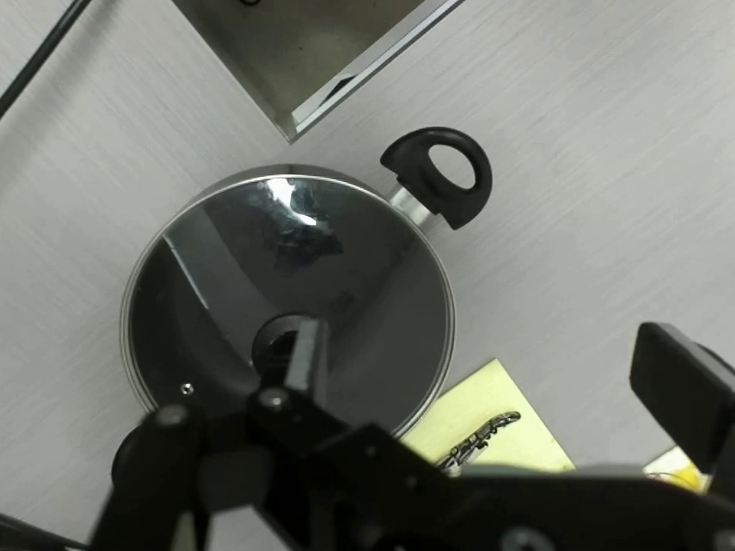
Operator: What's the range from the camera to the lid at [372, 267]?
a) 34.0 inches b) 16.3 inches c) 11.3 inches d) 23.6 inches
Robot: b) 16.3 inches
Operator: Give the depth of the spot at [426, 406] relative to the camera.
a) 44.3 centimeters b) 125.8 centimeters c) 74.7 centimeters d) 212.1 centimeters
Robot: a) 44.3 centimeters
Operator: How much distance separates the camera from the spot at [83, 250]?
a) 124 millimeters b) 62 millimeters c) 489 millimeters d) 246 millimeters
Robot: c) 489 millimeters
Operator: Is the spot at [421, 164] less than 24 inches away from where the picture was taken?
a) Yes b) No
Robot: a) Yes
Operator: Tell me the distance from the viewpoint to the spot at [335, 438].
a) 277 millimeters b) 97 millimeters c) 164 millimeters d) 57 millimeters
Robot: b) 97 millimeters
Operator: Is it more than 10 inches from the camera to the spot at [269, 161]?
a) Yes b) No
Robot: a) Yes
